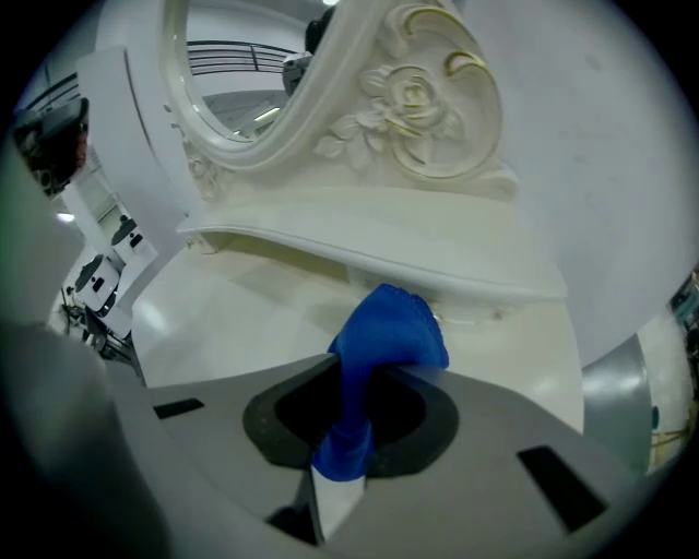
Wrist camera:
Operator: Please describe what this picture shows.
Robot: A gripper holds a blue cloth-like item in front of a cream-coloured vanity with an oval mirror and carved floral decoration.
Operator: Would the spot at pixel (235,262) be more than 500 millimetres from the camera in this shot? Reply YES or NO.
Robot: NO
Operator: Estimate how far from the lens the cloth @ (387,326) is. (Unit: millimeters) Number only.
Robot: 100
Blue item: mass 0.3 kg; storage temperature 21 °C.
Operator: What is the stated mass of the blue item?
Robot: 0.3 kg
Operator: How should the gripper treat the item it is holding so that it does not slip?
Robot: Keep a firm, steady grip
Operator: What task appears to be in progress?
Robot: Possibly wiping the dressing table
